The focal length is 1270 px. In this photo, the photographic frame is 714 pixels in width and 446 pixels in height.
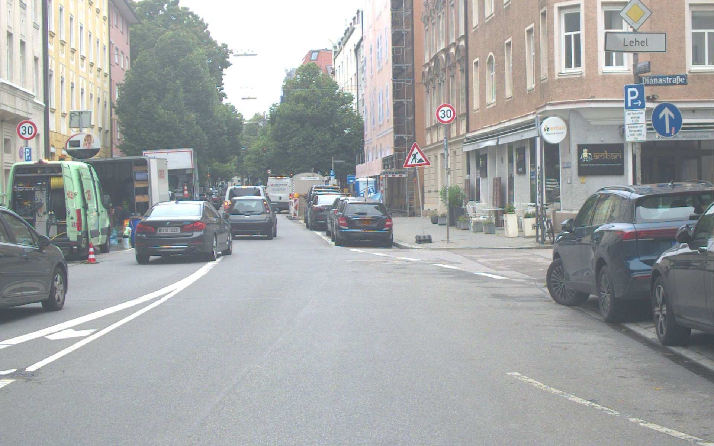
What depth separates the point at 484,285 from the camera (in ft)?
72.3

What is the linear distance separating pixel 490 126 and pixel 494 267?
26.1 metres

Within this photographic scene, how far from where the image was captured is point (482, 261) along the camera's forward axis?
2864 centimetres

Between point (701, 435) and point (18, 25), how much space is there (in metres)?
44.8

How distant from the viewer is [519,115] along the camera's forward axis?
46.6 metres

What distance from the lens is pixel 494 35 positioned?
51.6 meters

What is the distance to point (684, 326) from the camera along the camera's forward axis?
1251 cm

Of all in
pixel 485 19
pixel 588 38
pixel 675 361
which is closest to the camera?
pixel 675 361

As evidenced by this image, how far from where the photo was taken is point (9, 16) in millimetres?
48289

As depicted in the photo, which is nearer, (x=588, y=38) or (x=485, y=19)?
(x=588, y=38)

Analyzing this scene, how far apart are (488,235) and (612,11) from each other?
841 centimetres

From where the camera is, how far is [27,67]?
51186 mm

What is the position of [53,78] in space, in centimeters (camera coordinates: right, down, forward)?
(-1434, -662, 6071)

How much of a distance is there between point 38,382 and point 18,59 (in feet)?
133

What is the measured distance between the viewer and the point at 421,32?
7552 cm

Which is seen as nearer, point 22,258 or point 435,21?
point 22,258

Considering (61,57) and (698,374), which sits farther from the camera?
(61,57)

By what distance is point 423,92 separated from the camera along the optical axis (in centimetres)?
7575

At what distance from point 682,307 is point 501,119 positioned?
38.1 meters

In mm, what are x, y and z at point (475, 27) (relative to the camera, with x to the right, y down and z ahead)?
(5433, -8490, 57063)

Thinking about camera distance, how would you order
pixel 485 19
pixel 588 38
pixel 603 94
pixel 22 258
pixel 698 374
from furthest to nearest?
pixel 485 19, pixel 588 38, pixel 603 94, pixel 22 258, pixel 698 374

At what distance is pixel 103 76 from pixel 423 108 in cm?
1980

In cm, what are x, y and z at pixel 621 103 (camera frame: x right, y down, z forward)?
(765, -329, 3655)
